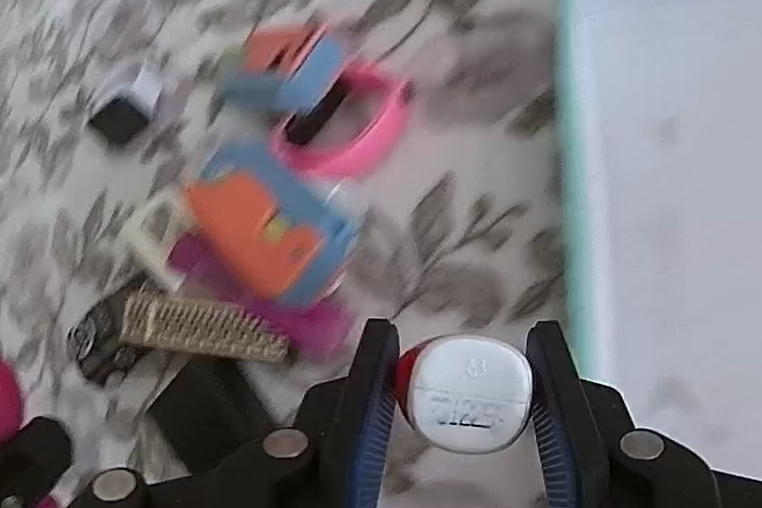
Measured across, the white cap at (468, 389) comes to 2 cm.
